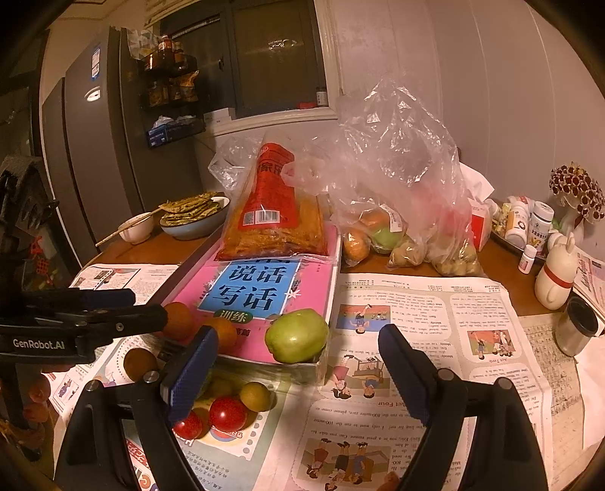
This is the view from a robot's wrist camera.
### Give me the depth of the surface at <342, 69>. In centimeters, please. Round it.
92

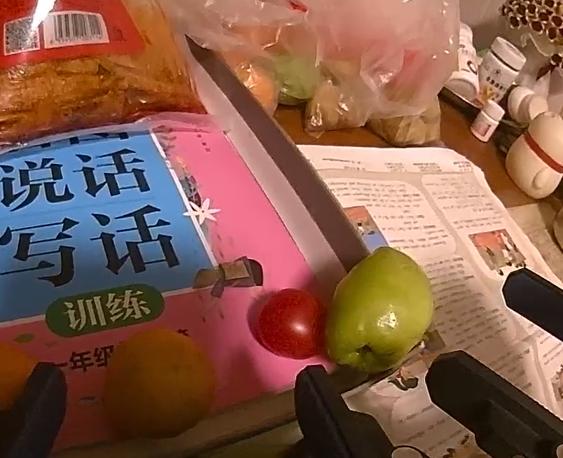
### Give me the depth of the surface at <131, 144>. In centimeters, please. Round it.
25

